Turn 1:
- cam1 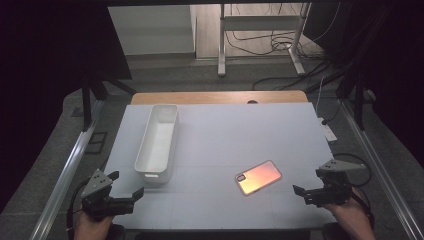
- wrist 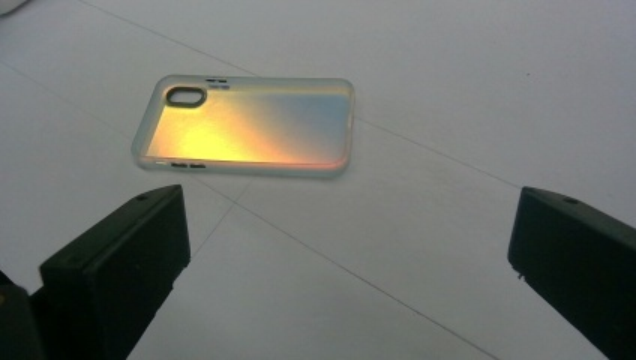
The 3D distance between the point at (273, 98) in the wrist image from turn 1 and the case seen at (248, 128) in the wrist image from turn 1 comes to 31 mm.
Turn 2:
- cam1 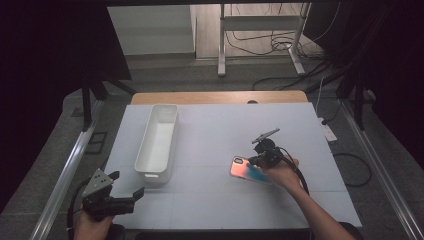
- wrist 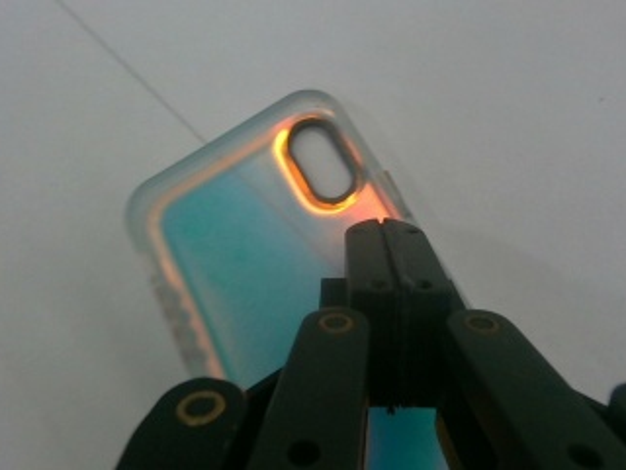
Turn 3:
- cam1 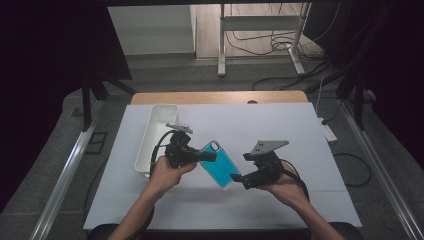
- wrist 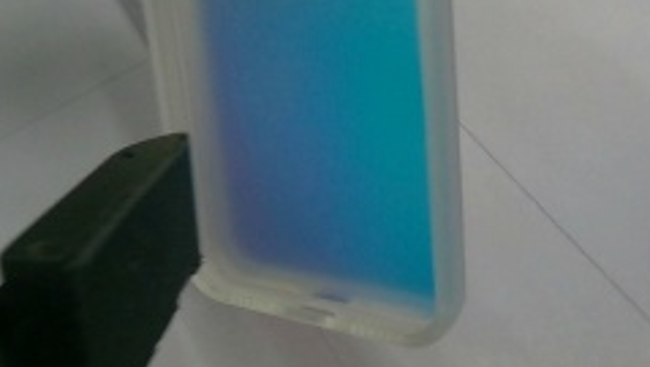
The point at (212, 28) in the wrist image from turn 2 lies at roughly 154 mm from the camera.
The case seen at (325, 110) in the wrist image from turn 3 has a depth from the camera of 140 mm.
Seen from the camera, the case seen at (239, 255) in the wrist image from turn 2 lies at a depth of 131 mm.
